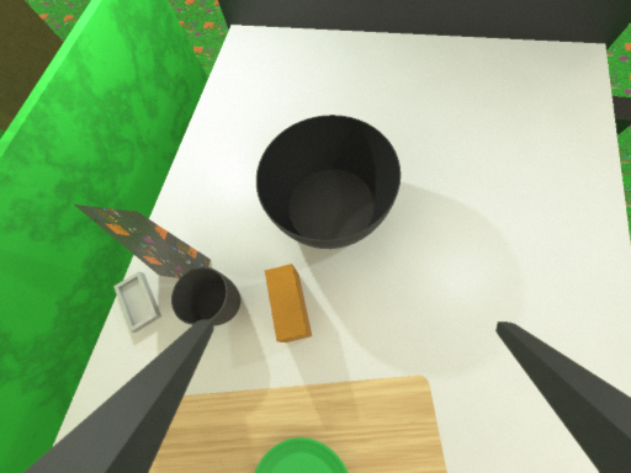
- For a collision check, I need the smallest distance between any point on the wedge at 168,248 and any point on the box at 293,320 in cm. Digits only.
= 11
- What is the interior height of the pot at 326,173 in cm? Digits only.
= 10
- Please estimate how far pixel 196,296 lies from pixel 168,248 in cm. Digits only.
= 11
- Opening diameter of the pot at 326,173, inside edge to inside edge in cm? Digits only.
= 20
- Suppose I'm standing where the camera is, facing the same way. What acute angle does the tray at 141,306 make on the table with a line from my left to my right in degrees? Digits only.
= 58
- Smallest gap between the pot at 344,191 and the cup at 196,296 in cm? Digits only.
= 10
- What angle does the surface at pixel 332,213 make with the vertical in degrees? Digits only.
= 90
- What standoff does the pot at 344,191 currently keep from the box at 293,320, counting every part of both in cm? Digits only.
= 3
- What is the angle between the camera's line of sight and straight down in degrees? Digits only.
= 21
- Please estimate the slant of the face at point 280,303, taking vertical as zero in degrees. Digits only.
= 90
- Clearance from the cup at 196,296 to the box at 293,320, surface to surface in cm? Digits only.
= 5
